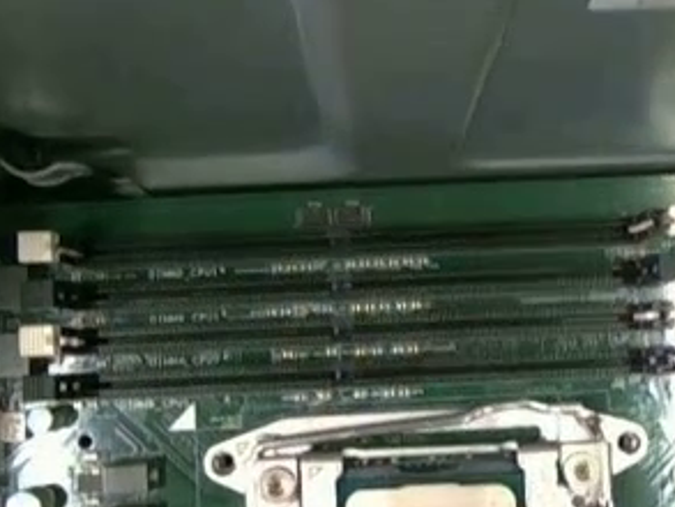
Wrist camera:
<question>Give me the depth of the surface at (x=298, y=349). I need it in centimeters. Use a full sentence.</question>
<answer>Measured from the camera, the surface at (x=298, y=349) is 21.3 centimeters away.</answer>
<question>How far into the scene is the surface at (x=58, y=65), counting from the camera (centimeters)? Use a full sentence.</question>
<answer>The surface at (x=58, y=65) appears at a camera distance of 14.6 centimeters.</answer>
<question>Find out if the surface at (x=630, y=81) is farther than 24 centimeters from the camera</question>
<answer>no</answer>
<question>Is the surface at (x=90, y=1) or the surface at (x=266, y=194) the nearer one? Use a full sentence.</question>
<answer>Of the surface at (x=90, y=1) and the surface at (x=266, y=194), the camera is closer to the surface at (x=90, y=1).</answer>
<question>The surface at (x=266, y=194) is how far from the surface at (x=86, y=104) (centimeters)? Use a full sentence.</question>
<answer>Going straight from the surface at (x=86, y=104) to the surface at (x=266, y=194) covers 6.0 centimeters.</answer>
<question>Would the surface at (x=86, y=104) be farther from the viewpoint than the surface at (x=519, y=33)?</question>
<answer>yes</answer>
